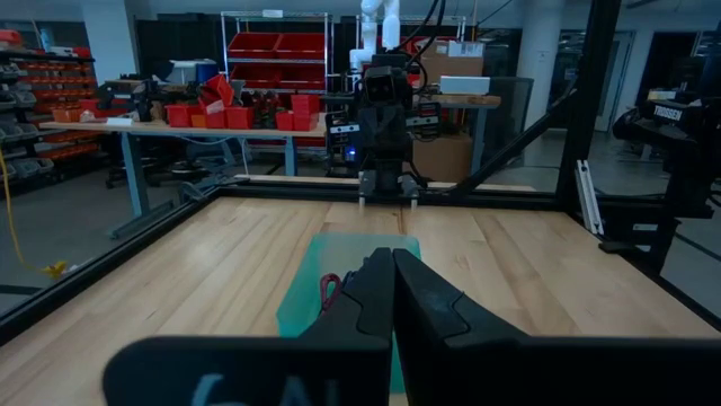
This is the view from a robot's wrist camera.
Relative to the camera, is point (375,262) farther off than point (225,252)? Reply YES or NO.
NO

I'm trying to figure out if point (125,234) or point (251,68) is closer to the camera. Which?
point (125,234)

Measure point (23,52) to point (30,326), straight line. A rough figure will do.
4.46 meters

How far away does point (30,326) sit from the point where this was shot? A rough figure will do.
0.38 meters

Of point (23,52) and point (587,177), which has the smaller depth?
point (587,177)

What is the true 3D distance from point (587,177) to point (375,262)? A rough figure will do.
0.75 meters

